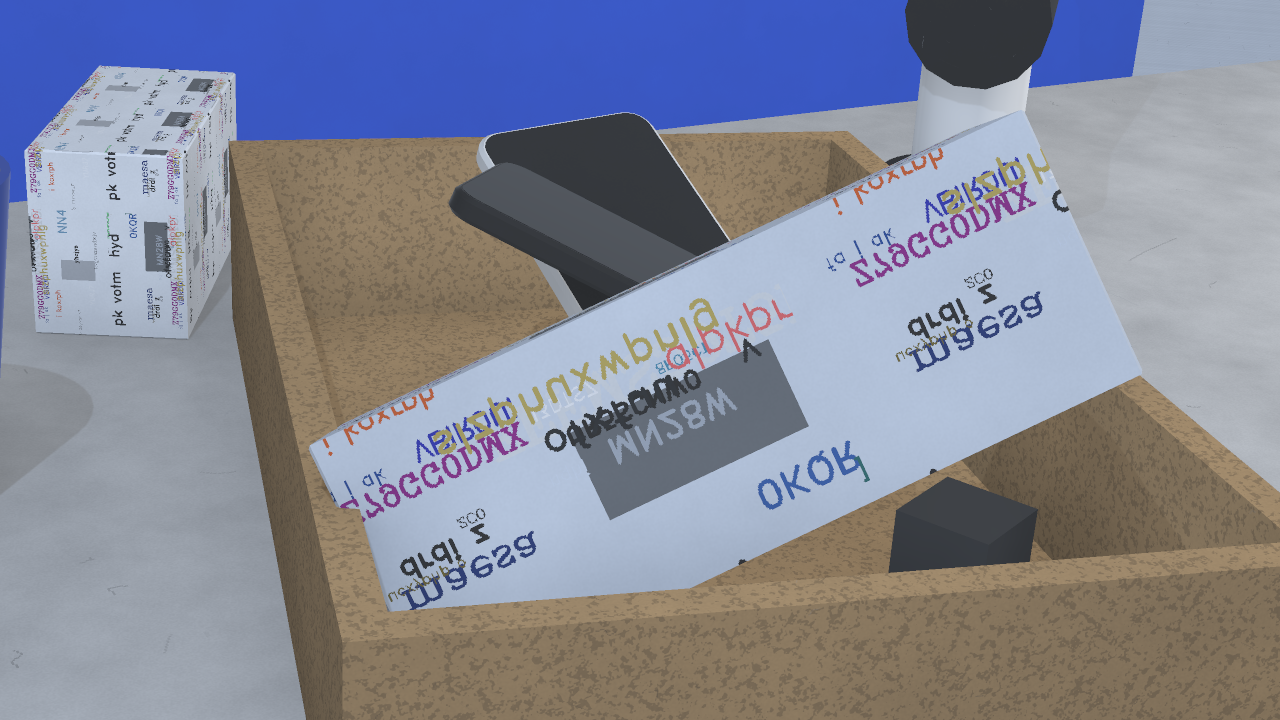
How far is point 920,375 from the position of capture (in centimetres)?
49.8

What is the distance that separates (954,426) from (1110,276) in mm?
439

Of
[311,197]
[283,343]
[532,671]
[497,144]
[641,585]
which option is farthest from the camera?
[311,197]

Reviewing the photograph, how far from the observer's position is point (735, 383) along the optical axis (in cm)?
49.7

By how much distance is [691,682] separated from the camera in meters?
0.465

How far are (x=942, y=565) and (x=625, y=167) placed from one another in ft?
0.654

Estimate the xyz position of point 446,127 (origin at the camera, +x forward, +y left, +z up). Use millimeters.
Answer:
(1204, 119, 143)

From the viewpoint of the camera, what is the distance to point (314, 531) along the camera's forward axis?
490mm

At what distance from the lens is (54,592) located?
1.947ft

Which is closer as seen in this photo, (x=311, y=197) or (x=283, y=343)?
(x=283, y=343)

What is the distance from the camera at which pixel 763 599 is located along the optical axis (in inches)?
18.32

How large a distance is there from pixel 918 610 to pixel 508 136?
0.967ft

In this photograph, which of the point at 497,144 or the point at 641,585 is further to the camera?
the point at 497,144

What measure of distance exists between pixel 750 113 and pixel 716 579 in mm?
742

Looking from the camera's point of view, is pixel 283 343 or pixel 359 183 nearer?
pixel 283 343

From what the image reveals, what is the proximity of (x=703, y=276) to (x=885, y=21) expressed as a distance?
89.7cm

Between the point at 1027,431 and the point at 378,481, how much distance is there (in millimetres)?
256

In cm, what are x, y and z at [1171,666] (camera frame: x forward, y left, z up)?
(50.1, -13.6, -7.8)

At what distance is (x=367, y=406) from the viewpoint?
72.3 centimetres

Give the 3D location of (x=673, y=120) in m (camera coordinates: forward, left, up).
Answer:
(1.291, -0.022, 0.158)

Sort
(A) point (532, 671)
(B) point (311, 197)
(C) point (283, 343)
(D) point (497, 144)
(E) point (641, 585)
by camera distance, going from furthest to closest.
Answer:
(B) point (311, 197) > (D) point (497, 144) > (C) point (283, 343) > (E) point (641, 585) > (A) point (532, 671)

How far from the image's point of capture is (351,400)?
72.7cm

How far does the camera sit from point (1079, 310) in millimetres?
499
